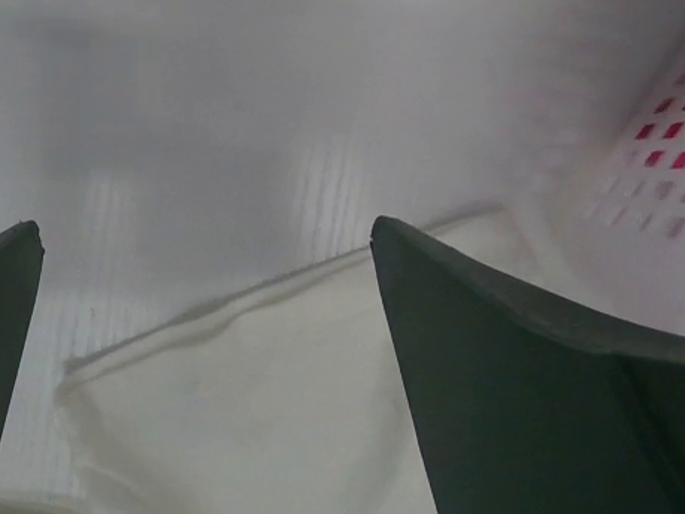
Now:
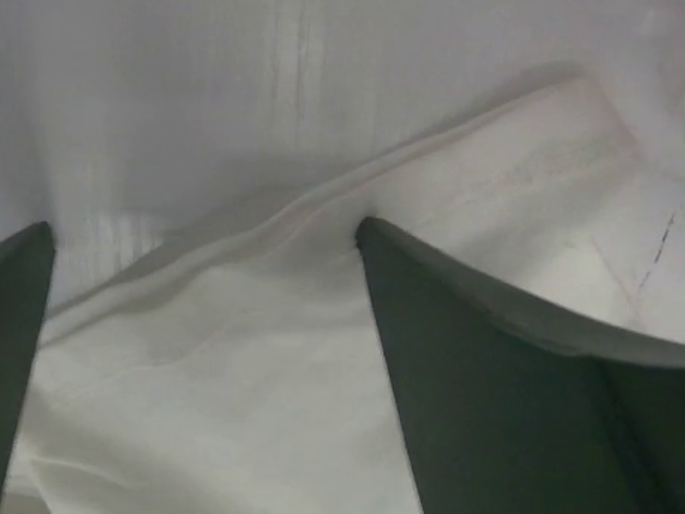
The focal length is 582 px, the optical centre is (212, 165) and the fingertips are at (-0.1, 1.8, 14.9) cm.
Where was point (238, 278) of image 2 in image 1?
[266, 323]
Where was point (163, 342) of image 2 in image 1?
[201, 374]
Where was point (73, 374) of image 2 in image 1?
[126, 397]
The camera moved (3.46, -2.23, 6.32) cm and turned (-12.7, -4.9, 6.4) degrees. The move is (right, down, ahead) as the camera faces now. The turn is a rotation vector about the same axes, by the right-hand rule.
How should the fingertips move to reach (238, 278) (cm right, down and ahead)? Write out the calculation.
Match in image 1: (266, 323)
Lens distortion: small
With the camera's turn undone = (266, 323) rotated by (12.7, 4.9, -6.4) degrees = (324, 182)
Shift in y = 182 − 278 = -96 px
Pixels from centre = 182 − 165 = 17 px
Depth = (focal length × move down − pixels from centre × move ahead) ÷ shift = (582 × (-2.23) − 17 × 6.32) ÷ (-96) = (-1297.86 − 107.44) ÷ (-96) = -1405.3 ÷ (-96) = 14.6 cm
Right of the camera = (x − centre x) × depth ÷ focal length = (238 − 212) × 14.6 ÷ 582 = 0.7 cm
Down from the camera = (y − centre y) × depth ÷ focal length = (278 − 165) × 14.6 ÷ 582 = 2.8 cm
Offset = (right, down, depth) − fingertips = (0.7, 2.8, 14.6) − (-0.1, 1.8, 14.9) = (0.8, 1.0, -0.3) cm
Between the fingers? yes
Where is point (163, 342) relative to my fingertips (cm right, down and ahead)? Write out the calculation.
Match in image 1: (201, 374)
Lens distortion: small
With the camera's turn undone = (201, 374) rotated by (12.7, 4.9, -6.4) degrees = (265, 235)
Shift in y = 235 − 342 = -107 px
Pixels from centre = 235 − 165 = 70 px
Depth = (focal length × move down − pixels from centre × move ahead) ÷ shift = (582 × (-2.23) − 70 × 6.32) ÷ (-107) = (-1297.86 − 442.4) ÷ (-107) = -1740.26 ÷ (-107) = 16.3 cm
Right of the camera = (x − centre x) × depth ÷ focal length = (163 − 212) × 16.3 ÷ 582 = -1.4 cm
Down from the camera = (y − centre y) × depth ÷ focal length = (342 − 165) × 16.3 ÷ 582 = 5.0 cm
Offset = (right, down, depth) − fingertips = (-1.4, 5.0, 16.3) − (-0.1, 1.8, 14.9) = (-1.3, 3.2, 1.4) cm
Between the fingers? no
